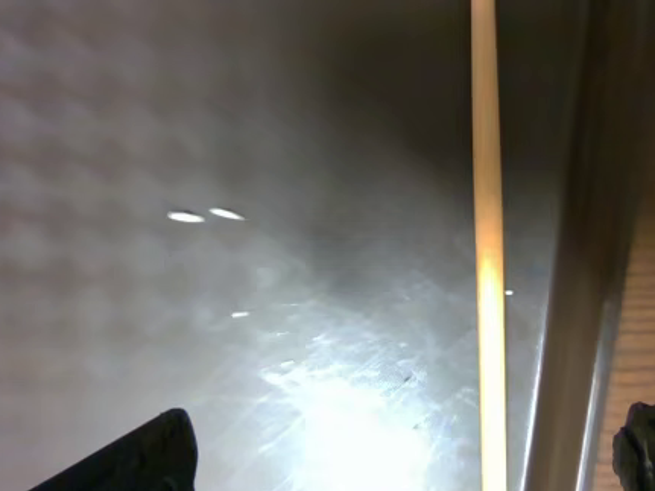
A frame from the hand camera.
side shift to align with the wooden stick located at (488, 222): Right 24 mm
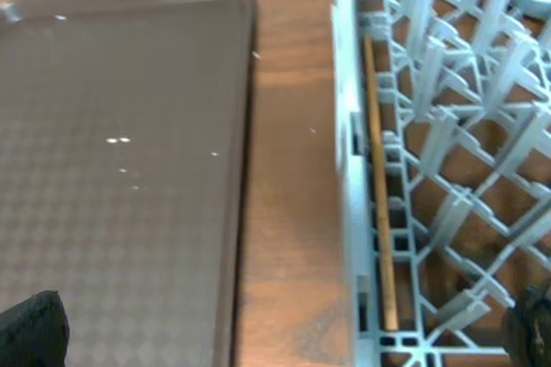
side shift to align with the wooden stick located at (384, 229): Right 70 mm
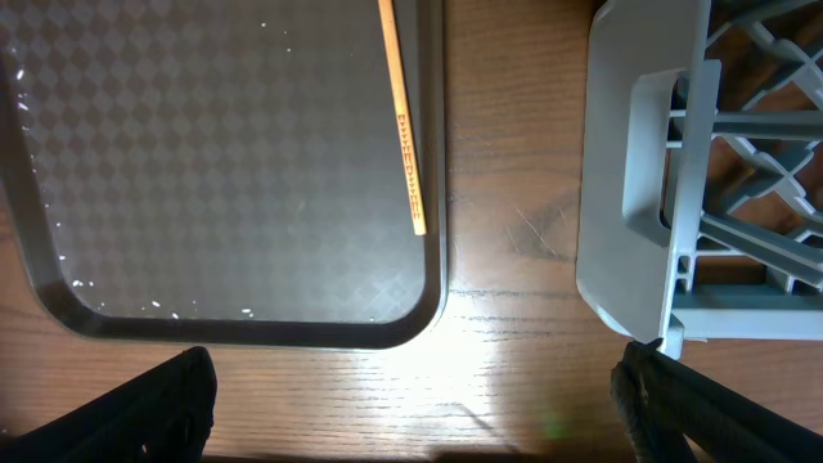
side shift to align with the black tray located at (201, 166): Left 135 mm
